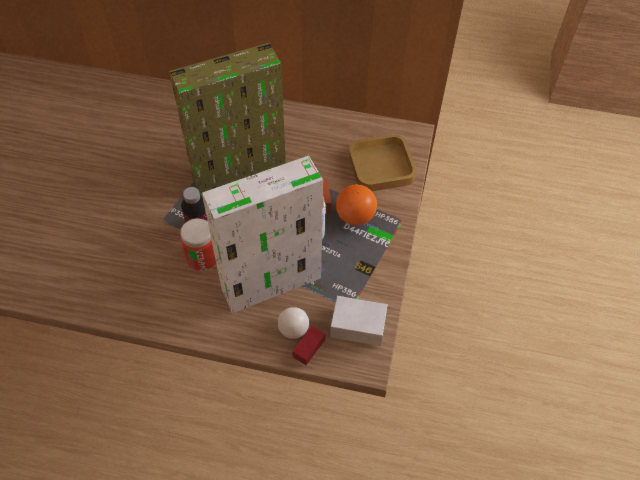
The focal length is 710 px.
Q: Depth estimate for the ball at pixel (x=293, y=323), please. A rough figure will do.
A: Roughly 4 ft from the viewpoint.
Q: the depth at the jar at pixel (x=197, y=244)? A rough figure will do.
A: Its depth is about 4 ft.
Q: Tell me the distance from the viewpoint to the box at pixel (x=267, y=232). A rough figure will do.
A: The camera is 4 ft from the box at pixel (x=267, y=232).
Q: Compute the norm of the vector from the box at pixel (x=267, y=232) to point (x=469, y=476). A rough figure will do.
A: 4 ft
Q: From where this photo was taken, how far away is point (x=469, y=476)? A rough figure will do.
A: Estimated at 7 ft.
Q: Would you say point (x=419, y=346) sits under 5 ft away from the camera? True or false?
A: false
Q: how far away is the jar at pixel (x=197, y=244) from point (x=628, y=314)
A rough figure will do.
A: ~5 ft
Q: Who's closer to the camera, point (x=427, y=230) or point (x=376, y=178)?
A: Point (x=376, y=178) is closer.
